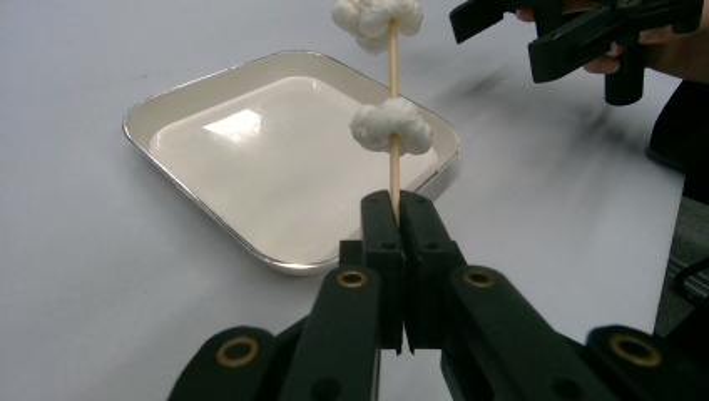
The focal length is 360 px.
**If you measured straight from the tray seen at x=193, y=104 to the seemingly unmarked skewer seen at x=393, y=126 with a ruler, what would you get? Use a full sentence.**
The segment joining the tray seen at x=193, y=104 and the seemingly unmarked skewer seen at x=393, y=126 has a length of 17.9 centimeters.

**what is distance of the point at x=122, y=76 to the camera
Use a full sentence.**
From where the picture was taken, the point at x=122, y=76 is about 24.8 centimeters away.

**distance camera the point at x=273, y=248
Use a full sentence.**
The point at x=273, y=248 has a depth from the camera of 16.9 centimeters.

